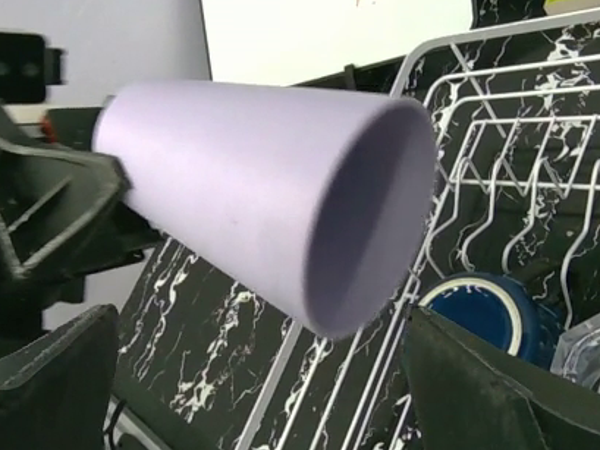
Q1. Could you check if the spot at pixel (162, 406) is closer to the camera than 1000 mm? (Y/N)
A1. Y

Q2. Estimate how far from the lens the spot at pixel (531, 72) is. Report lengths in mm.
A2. roughly 543 mm

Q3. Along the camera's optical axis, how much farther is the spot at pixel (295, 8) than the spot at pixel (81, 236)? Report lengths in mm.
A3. roughly 471 mm

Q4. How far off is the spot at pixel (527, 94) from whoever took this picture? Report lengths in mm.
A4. roughly 489 mm

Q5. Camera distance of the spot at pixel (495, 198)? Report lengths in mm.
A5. roughly 501 mm

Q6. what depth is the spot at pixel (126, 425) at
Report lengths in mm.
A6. roughly 668 mm

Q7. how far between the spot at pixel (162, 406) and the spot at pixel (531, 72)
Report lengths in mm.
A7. roughly 524 mm

